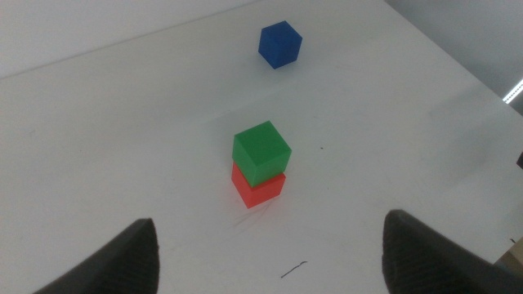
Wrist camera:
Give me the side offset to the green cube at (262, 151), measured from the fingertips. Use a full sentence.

To be in line with the green cube at (262, 151), the fingertips should slide 0.1 inches to the left.

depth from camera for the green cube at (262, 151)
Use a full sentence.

Relative to the camera, the green cube at (262, 151) sits at a depth of 17.2 inches.

